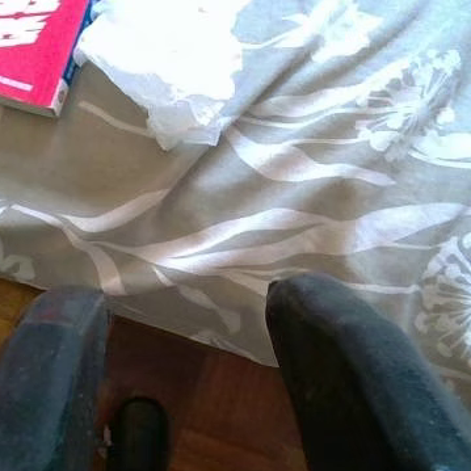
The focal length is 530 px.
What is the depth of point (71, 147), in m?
0.272
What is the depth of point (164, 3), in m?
0.258
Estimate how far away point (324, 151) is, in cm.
26.6
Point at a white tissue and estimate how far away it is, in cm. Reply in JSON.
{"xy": [160, 37], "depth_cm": 25.4}
